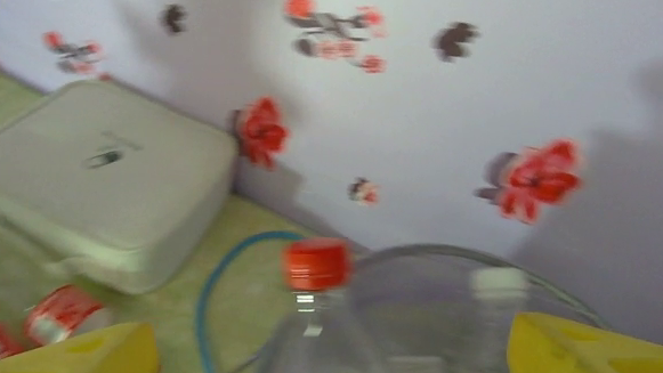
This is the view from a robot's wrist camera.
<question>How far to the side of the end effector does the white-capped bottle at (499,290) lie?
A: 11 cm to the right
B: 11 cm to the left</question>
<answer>A</answer>
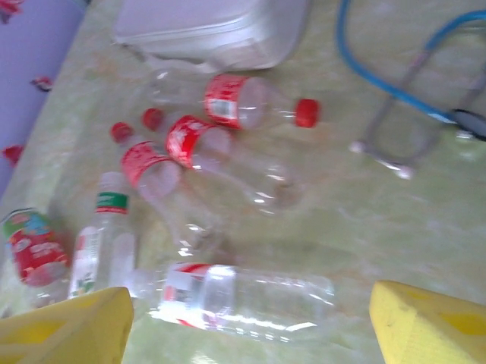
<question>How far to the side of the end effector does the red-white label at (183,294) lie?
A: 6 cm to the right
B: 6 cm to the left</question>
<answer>B</answer>
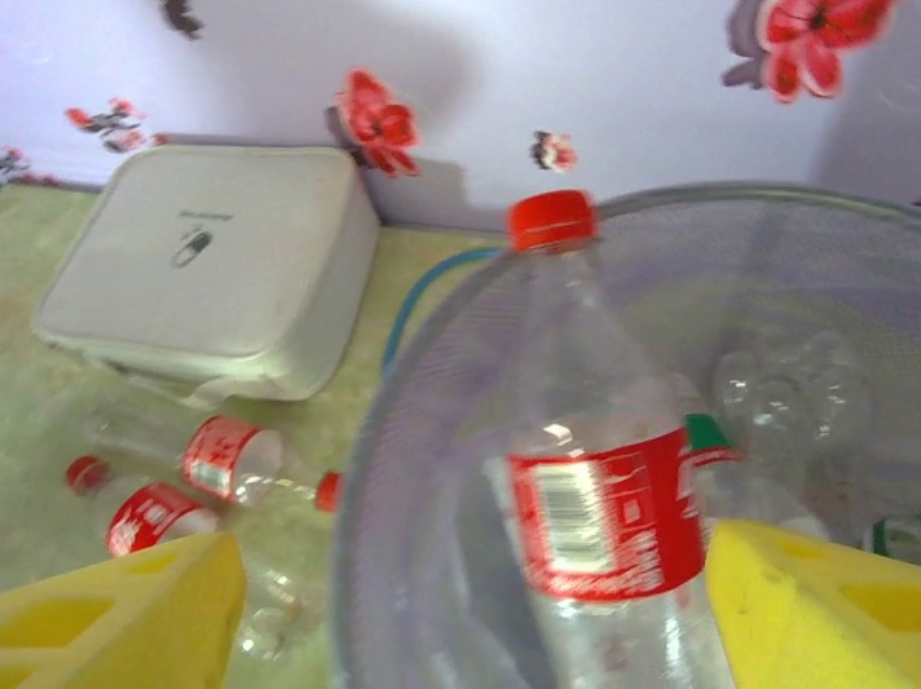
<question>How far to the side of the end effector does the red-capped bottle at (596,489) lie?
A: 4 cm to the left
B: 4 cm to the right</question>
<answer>B</answer>
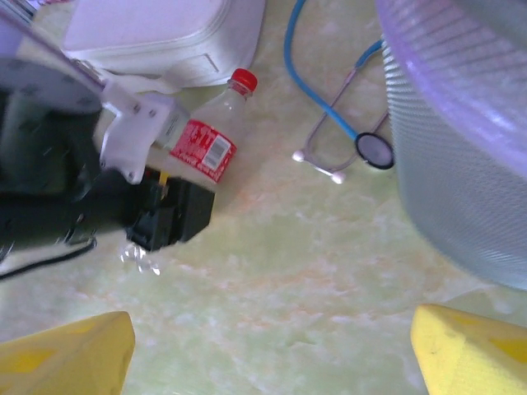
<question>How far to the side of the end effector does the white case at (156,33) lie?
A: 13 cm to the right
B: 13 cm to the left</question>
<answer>B</answer>
